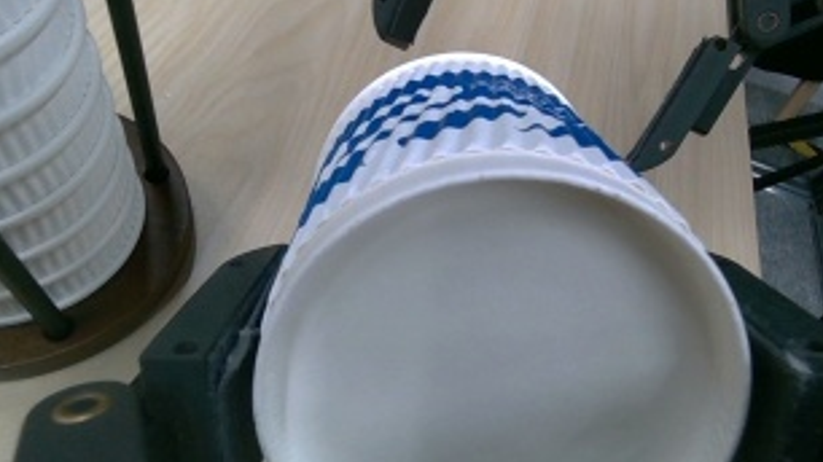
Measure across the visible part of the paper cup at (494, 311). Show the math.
True span ≈ 5.5 cm
Edges: (268, 307), (739, 316)
Span in pixels = √((739 - 268)² + (316 - 307)²) = 471 px
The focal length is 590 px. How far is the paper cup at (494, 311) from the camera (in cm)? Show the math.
Depth = focal length · true span / span in pixels = 590 · 5.5 / 471 = 6.9 cm
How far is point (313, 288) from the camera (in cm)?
6.6
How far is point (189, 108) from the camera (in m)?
0.249
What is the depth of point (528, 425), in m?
0.075
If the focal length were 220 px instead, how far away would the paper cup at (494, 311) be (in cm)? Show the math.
Depth = focal length · true span / span in pixels = 220 · 5.5 / 471 = 2.6 cm
